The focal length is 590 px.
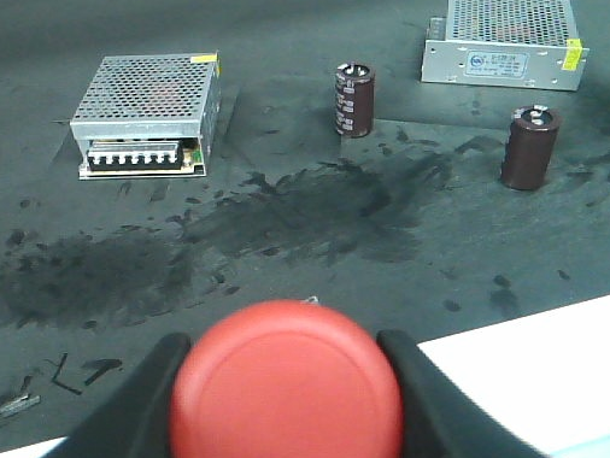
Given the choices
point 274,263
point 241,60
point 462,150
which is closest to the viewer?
point 274,263

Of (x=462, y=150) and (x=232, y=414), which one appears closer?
(x=232, y=414)

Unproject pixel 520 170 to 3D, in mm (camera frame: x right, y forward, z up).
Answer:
(146, 411, 40)

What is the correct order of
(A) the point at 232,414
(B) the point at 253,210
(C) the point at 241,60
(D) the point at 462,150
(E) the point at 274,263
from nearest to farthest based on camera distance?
(A) the point at 232,414, (E) the point at 274,263, (B) the point at 253,210, (D) the point at 462,150, (C) the point at 241,60

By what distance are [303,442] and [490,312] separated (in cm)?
27.4

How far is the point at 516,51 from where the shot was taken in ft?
1.639

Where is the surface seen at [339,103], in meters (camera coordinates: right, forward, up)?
(0.027, 0.463, 0.098)

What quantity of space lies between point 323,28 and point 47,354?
0.441 meters

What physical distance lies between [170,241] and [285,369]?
0.315 meters

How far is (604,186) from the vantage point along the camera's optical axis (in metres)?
0.422

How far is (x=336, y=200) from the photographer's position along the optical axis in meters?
0.421

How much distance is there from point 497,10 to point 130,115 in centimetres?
34.1

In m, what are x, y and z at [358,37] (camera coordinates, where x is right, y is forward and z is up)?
(0.054, 0.608, 0.194)

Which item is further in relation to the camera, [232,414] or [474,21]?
[474,21]

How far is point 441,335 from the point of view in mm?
332

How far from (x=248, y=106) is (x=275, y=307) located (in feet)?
1.435

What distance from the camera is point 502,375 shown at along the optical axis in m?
0.290

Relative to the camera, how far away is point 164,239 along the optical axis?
39.7cm

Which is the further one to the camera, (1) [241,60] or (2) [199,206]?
(1) [241,60]

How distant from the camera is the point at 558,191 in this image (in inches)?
16.51

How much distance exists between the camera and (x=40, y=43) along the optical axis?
63.0 cm

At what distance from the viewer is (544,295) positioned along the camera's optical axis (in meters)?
0.352
